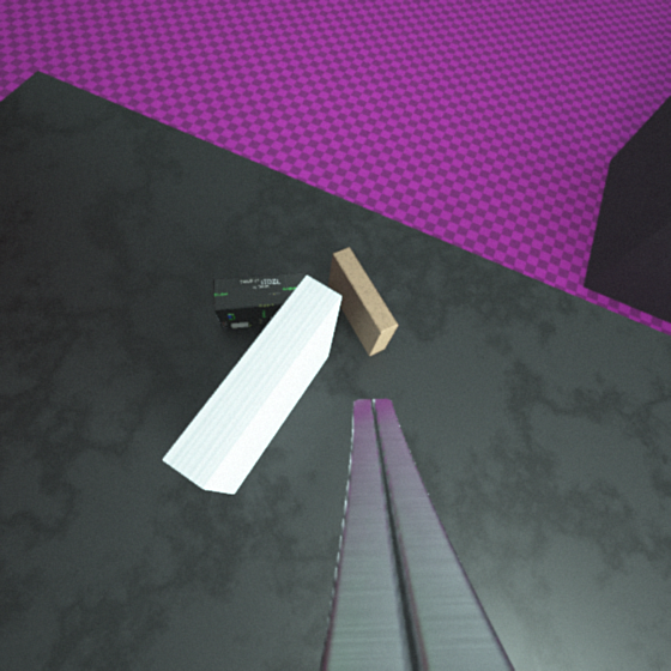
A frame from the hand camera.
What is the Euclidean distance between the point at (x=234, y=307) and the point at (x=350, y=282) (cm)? 9 cm
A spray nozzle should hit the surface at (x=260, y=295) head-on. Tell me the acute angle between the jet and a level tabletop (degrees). 90 degrees
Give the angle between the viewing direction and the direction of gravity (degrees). 23 degrees
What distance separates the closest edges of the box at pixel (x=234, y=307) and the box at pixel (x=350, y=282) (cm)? 2 cm
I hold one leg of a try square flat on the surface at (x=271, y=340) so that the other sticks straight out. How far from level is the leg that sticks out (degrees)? 90 degrees
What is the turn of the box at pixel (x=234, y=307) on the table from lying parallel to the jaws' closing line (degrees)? 7 degrees
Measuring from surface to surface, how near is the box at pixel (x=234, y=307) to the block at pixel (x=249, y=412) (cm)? 2 cm
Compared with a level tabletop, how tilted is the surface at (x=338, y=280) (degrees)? 90 degrees
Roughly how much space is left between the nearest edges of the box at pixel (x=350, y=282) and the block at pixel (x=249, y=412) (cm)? 3 cm
